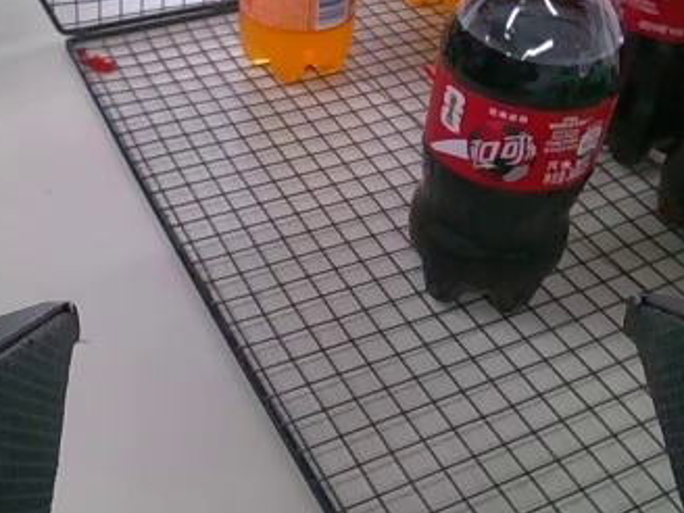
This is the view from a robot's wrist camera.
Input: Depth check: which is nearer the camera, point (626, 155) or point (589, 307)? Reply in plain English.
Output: Point (589, 307), by the look of it.
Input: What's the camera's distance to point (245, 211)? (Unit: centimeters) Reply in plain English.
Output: About 36.6 cm.
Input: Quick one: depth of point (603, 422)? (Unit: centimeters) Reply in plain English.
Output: Roughly 29.6 cm.
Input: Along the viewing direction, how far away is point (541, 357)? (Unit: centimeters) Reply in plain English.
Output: 31.6 cm, roughly.
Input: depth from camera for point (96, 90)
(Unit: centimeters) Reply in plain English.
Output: I'd estimate 43.0 cm.
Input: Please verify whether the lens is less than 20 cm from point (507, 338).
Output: No
